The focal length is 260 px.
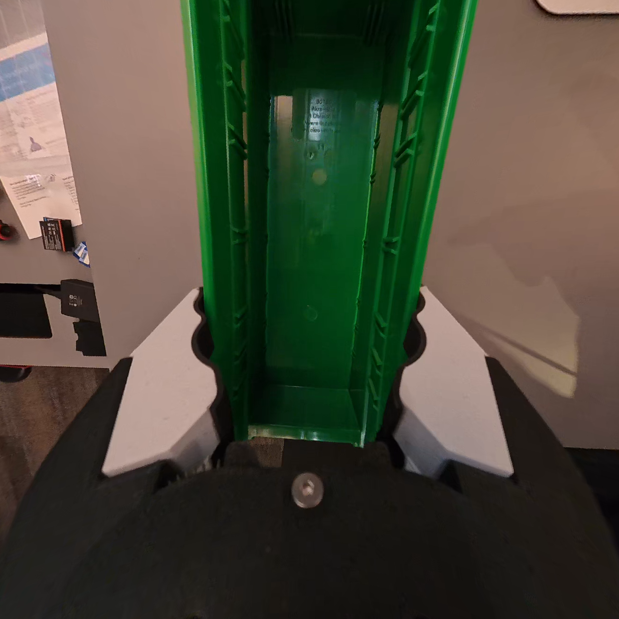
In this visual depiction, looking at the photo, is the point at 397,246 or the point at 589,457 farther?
the point at 589,457

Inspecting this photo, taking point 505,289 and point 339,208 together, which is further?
point 505,289

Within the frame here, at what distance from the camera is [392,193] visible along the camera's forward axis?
14.5 cm

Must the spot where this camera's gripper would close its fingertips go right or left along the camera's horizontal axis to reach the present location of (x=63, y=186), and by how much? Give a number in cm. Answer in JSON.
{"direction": "left", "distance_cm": 44.2}

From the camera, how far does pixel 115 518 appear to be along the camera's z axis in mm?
48

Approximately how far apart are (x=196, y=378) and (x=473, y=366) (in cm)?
8.5

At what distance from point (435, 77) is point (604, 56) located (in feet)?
0.961

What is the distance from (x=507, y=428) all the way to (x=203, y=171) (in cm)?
13.1

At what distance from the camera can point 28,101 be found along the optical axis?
436mm

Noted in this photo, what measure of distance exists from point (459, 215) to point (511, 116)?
9.8 centimetres

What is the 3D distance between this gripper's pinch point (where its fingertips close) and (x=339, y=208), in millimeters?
68

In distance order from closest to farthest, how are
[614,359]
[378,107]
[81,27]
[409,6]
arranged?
[409,6] < [378,107] < [81,27] < [614,359]

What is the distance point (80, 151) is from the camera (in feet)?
0.902

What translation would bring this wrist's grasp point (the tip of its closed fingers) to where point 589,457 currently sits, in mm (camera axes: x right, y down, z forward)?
(355, 203, 177)

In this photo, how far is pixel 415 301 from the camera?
11.7cm

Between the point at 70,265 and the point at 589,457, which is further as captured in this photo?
the point at 70,265

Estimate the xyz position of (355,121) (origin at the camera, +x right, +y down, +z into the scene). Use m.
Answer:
(0.031, -0.125, 0.172)

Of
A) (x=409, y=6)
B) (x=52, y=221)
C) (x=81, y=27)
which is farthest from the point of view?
(x=52, y=221)

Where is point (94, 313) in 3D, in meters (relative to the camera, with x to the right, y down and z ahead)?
(-0.413, 0.008, 0.498)

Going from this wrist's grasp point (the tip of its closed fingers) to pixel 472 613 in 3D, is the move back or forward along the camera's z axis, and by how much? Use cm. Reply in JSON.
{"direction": "back", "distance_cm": 11.5}

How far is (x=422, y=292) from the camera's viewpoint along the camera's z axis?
118 millimetres

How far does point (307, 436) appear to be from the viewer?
7.33 inches

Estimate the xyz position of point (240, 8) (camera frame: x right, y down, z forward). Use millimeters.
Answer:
(-34, -147, 127)

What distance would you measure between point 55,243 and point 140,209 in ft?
1.088

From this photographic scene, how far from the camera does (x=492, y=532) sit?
0.044 meters

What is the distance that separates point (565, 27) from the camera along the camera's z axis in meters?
0.235

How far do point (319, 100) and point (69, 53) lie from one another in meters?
0.281
